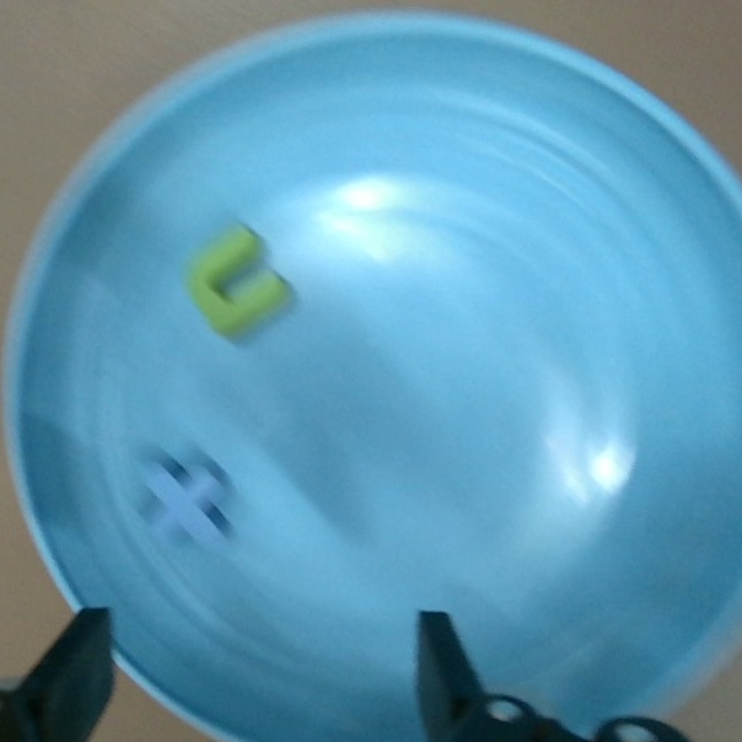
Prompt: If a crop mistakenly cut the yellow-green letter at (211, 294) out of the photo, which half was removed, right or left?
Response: Left

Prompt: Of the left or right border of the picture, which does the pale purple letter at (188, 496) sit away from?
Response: Right

